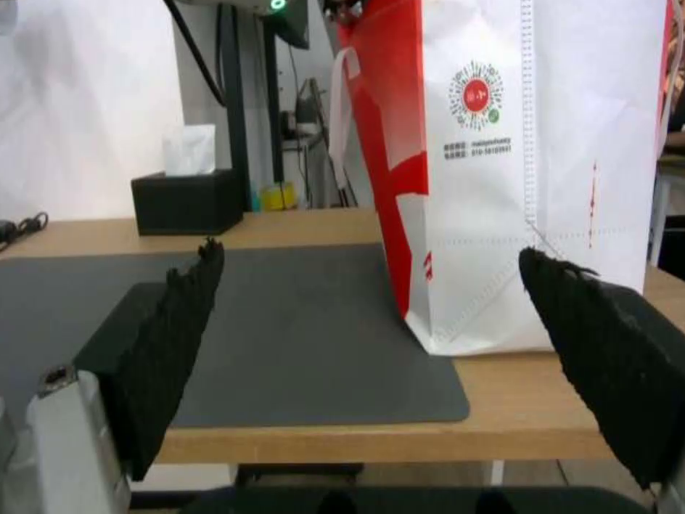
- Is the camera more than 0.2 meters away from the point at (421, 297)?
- yes
